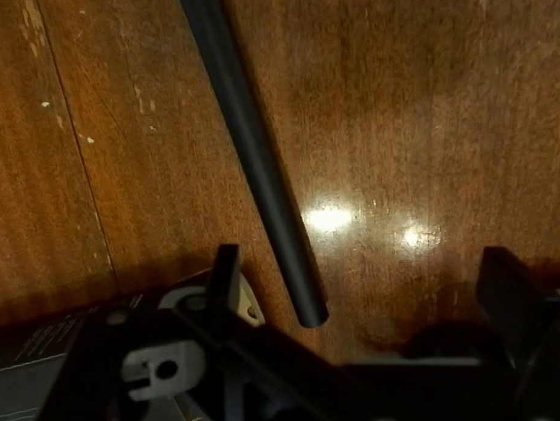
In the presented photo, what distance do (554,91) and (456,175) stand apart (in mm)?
78

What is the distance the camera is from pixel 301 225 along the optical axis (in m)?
0.342

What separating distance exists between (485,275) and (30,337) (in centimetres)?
36.1

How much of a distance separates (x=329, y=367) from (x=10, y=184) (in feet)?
1.149

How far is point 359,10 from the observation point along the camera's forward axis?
281mm

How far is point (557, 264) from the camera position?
0.333m

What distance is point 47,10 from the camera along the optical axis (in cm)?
29.7

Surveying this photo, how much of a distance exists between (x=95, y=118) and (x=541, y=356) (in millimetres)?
313

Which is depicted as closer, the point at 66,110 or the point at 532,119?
the point at 532,119

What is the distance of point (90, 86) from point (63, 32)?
3.8 cm

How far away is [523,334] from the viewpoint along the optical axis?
13.2 centimetres

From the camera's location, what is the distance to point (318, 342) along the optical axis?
1.255ft

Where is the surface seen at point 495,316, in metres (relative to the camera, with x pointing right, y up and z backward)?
(0.071, -0.035, -0.149)

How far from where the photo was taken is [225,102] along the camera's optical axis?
279 millimetres

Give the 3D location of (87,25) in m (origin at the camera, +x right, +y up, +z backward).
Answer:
(-0.129, 0.124, -0.299)

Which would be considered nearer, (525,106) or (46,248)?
(525,106)

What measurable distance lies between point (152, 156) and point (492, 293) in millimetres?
254

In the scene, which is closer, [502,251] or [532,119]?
[502,251]

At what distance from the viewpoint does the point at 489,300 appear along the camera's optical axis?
153 millimetres

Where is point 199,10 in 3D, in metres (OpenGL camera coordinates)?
(-0.047, 0.117, -0.261)

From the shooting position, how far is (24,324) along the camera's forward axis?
399mm

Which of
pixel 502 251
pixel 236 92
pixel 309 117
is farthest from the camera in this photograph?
pixel 309 117

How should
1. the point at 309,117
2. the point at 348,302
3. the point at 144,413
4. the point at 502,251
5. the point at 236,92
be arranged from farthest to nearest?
the point at 348,302 > the point at 309,117 > the point at 236,92 > the point at 502,251 > the point at 144,413
